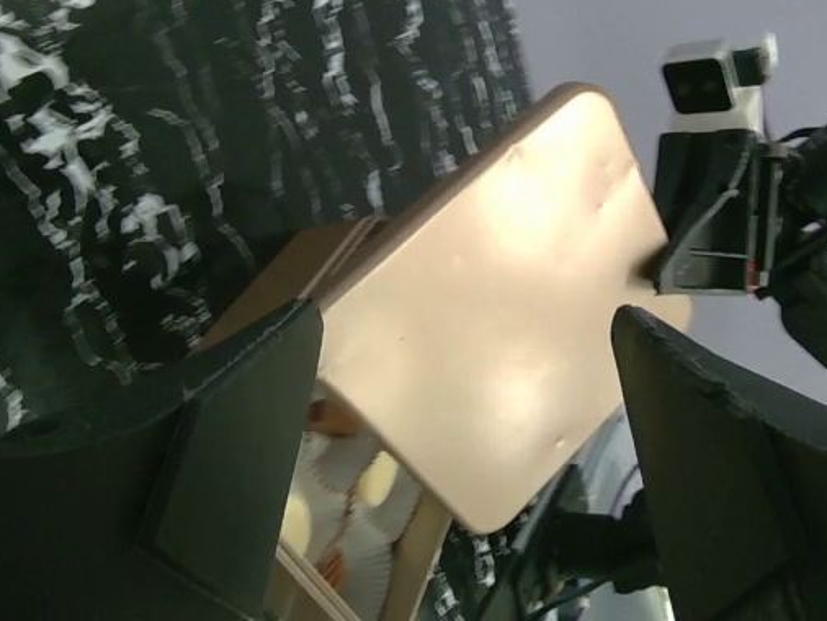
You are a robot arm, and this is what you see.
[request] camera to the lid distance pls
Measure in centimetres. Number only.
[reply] 28.8
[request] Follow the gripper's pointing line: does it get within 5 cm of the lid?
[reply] no
